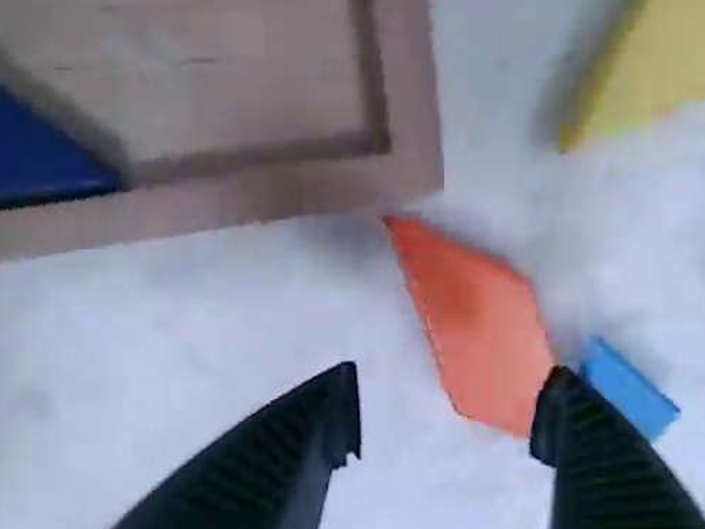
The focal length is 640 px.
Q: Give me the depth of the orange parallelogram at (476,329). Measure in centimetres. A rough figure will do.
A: Around 14 centimetres.
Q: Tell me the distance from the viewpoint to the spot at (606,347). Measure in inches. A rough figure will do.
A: Around 6 inches.
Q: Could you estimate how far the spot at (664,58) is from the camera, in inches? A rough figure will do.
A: Around 5 inches.
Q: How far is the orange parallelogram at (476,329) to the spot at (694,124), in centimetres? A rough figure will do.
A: Around 6 centimetres.
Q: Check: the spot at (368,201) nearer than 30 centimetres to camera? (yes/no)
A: Yes.
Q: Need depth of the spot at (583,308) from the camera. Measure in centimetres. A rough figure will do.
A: Around 15 centimetres.
